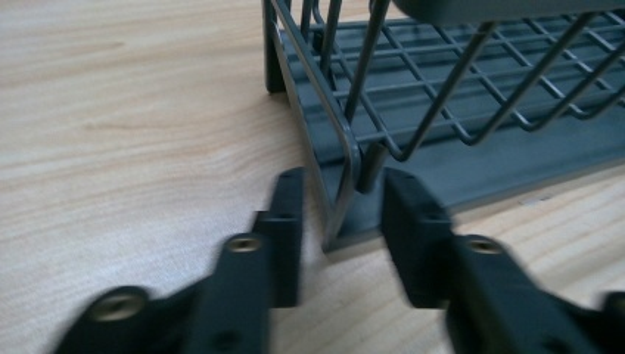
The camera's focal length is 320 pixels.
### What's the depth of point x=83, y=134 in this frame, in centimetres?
14.0 cm.

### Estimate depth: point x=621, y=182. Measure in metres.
0.171 m.

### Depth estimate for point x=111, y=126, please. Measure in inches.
5.7 in.

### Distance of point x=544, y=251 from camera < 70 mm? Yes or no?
No.

